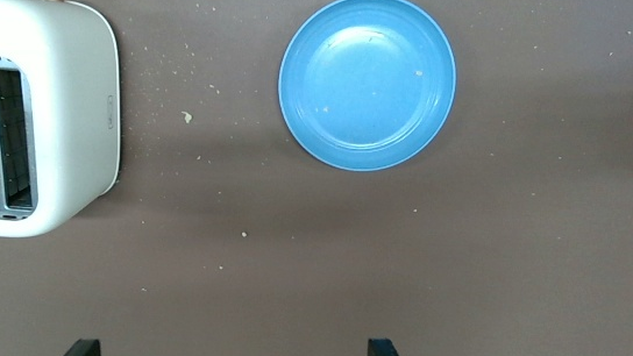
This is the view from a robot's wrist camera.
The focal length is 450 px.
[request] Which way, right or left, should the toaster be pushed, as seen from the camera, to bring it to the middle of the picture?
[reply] right
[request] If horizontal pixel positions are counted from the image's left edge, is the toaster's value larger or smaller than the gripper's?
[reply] smaller
